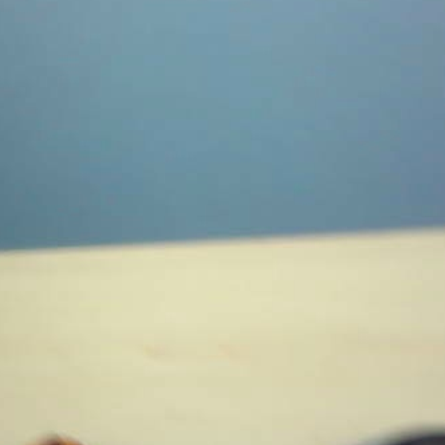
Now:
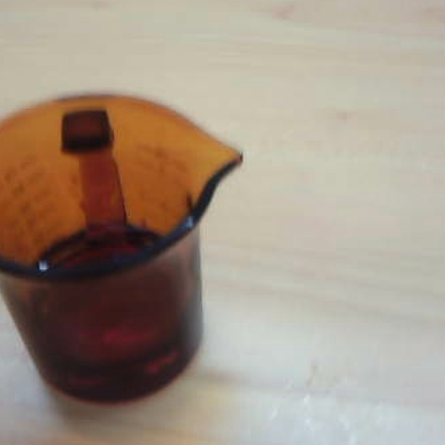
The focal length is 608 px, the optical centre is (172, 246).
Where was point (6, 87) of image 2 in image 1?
[22, 417]
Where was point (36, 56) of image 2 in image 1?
[37, 396]
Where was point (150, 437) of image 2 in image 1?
out of view
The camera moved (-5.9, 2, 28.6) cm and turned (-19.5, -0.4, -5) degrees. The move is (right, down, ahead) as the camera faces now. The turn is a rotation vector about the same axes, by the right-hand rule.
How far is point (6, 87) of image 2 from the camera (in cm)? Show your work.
Match in image 1: (22, 417)
Lens distortion: small
With the camera's turn undone = (22, 417) rotated by (19.5, 0.4, 5) degrees = (26, 193)
Parallax in y = 193 - 87 = 106 px
Pixels from centre = 193 - 246 = -53 px
Depth = (focal length × move down - pixels from centre × move ahead) / parallax = (608 × 2 - (-53) × 28.6) / 106 = (1216 - (-1515.8)) / 106 = 2731.8 / 106 = 25.8 cm
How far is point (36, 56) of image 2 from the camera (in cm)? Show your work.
Match in image 1: (37, 396)
Lens distortion: small
With the camera's turn undone = (37, 396) rotated by (19.5, 0.4, 5) degrees = (41, 174)
Parallax in y = 174 - 56 = 118 px
Pixels from centre = 174 - 246 = -72 px
Depth = (focal length × move down - pixels from centre × move ahead) / parallax = (608 × 2 - (-72) × 28.6) / 118 = (1216 - (-2059.2)) / 118 = 3275.2 / 118 = 27.8 cm
